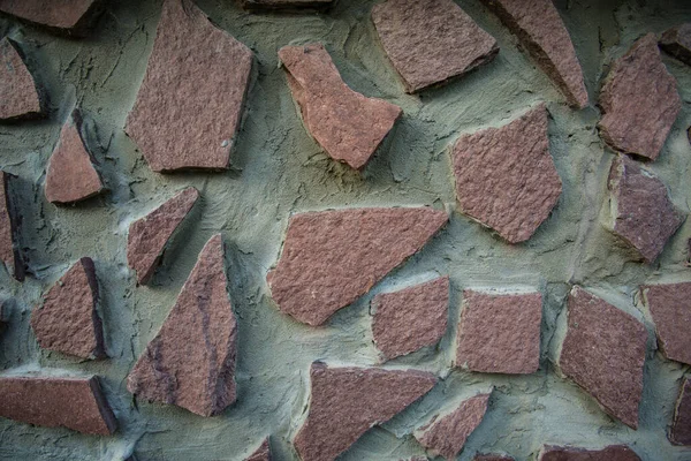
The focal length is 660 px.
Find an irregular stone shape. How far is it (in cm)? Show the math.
Location: (344, 256)
Opposite edges: (273, 293), (437, 210)
Span in pixels = √((437 - 273)² + (293 - 210)²) = 184 px
Physical span ≈ 25.0 cm
Distance = focal length · physical span / span in pixels = 660 · 25.0 / 184 = 89.7 cm
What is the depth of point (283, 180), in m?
0.929
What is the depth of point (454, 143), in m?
0.918
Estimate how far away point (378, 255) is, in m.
0.903
